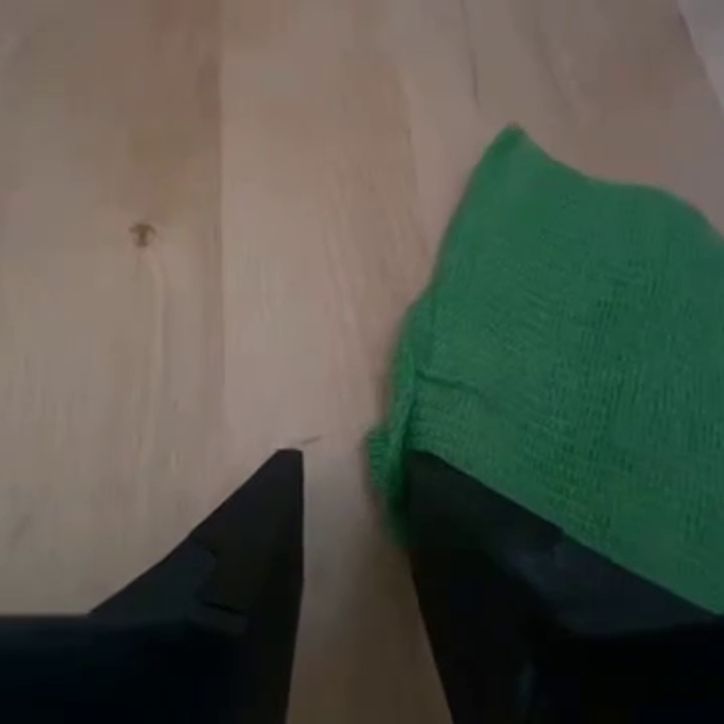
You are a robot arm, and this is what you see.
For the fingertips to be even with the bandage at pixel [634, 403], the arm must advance 19 mm.
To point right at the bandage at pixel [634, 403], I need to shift 55 mm right and 6 mm up.
